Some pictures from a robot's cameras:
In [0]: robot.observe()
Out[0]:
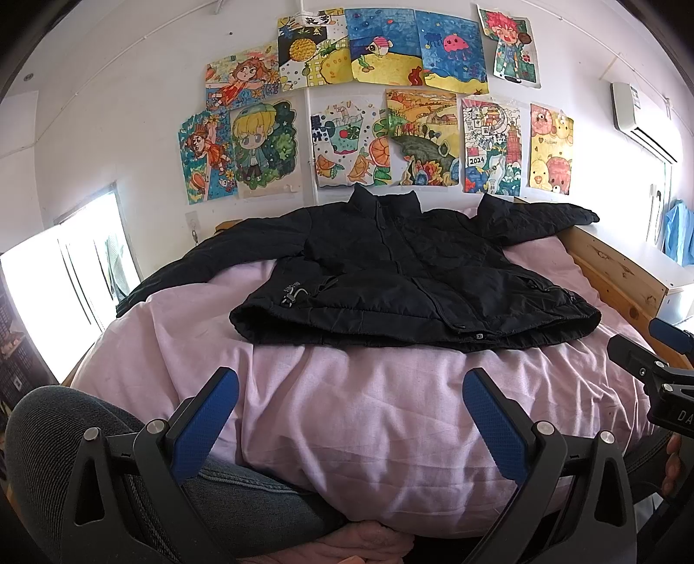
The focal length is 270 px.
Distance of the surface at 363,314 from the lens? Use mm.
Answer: Around 264 mm
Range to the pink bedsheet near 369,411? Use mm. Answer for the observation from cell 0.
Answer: Around 203 mm
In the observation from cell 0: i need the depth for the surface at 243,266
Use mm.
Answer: Around 482 mm
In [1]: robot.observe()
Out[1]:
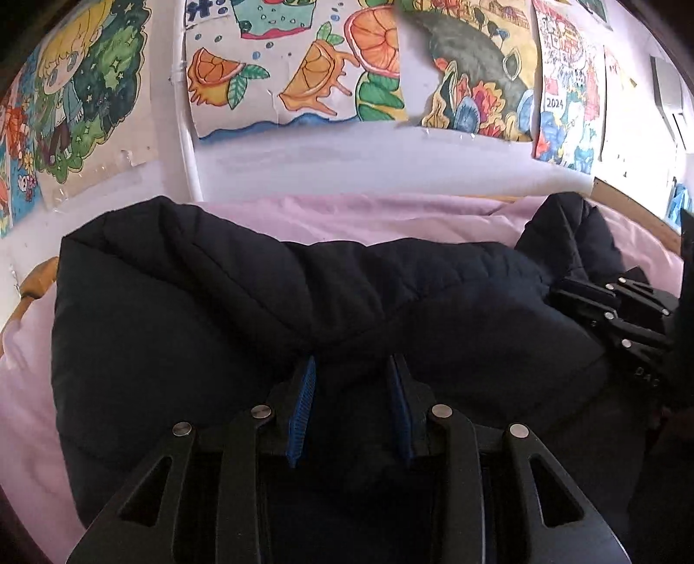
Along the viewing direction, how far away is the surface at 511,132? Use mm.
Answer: Around 318 mm
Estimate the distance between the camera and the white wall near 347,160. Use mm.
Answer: Around 303 mm
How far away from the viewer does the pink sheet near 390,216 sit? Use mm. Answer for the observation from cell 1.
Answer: Around 230 mm
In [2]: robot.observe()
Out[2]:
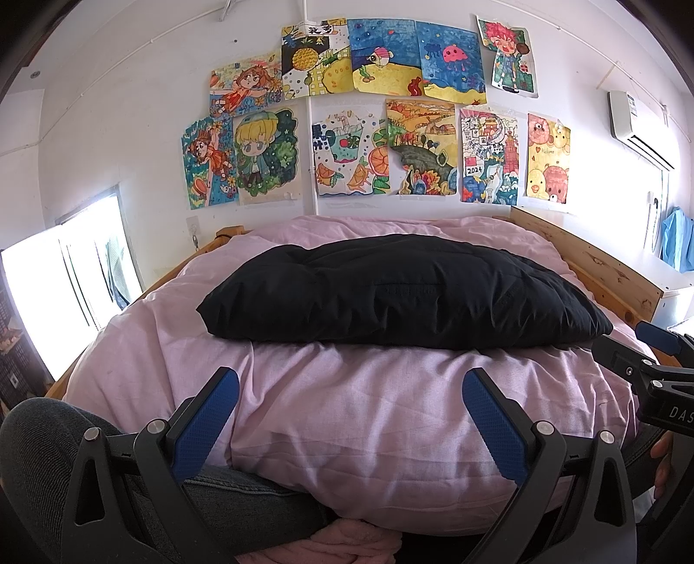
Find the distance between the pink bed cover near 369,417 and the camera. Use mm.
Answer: Around 207 mm
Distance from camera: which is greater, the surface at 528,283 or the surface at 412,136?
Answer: The surface at 412,136
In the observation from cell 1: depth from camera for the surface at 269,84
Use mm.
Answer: Around 219 mm
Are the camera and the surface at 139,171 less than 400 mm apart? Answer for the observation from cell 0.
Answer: No
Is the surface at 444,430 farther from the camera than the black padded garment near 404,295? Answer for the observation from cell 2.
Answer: No
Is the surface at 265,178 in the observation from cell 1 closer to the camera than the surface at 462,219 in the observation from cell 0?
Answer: Yes
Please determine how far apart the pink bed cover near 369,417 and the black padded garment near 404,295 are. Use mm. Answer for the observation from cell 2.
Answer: Around 113 mm
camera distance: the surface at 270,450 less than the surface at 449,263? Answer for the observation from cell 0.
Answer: Yes
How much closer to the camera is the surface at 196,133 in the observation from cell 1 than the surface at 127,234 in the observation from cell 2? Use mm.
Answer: 759 mm
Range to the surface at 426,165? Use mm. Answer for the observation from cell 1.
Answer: Around 332 mm
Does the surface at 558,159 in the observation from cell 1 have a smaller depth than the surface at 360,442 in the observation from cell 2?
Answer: No
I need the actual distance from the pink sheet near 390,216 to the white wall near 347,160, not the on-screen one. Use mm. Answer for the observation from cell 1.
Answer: Around 127 mm
